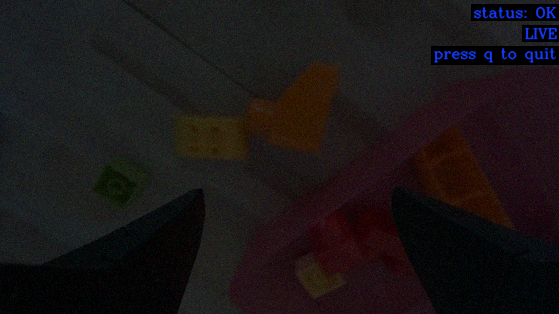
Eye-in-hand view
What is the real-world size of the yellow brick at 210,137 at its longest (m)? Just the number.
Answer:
0.058
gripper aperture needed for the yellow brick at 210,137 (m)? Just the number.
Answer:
0.033
